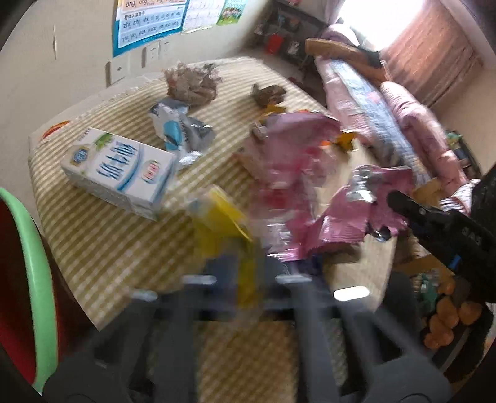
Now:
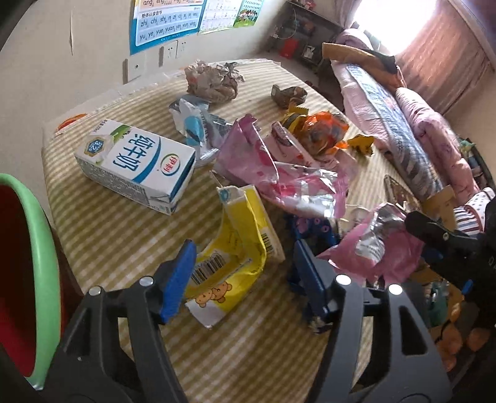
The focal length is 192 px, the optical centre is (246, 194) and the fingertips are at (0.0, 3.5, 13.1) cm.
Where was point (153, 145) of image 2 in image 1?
[134, 153]
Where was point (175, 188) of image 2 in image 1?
[156, 195]
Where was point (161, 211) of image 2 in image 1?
[144, 216]
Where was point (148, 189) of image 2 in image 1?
[131, 197]
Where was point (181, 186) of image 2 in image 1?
[161, 192]
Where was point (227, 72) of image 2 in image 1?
[205, 74]
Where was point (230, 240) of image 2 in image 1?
[210, 243]
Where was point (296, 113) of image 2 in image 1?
[274, 112]
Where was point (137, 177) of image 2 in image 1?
[120, 185]
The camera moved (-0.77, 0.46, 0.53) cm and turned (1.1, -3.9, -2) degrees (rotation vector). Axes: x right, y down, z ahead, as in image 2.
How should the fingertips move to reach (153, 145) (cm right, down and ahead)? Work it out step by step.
In image 1: (134, 153)
Lens distortion: too large to triangulate
Depth ≈ 14.4 cm
Right of the camera ≈ -7.8 cm
Down from the camera ≈ -4.1 cm
From the fingertips = (right, down, depth) - fingertips = (-7.8, -4.1, 14.4) - (0.0, 3.5, 13.1) = (-7.8, -7.6, 1.3) cm
Between the fingers? no
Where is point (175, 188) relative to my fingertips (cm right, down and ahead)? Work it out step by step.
In image 1: (156, 195)
Lens distortion: small
With the camera's turn undone = (156, 195) rotated by (-1.1, 3.9, 2) degrees = (171, 196)
Disparity in y = 196 - 188 = 8 px, too small to triangulate
Depth ≈ 13.6 cm
Right of the camera ≈ -5.3 cm
Down from the camera ≈ -0.4 cm
From the fingertips = (right, down, depth) - fingertips = (-5.3, -0.4, 13.6) - (0.0, 3.5, 13.1) = (-5.3, -3.9, 0.5) cm
Between the fingers? no
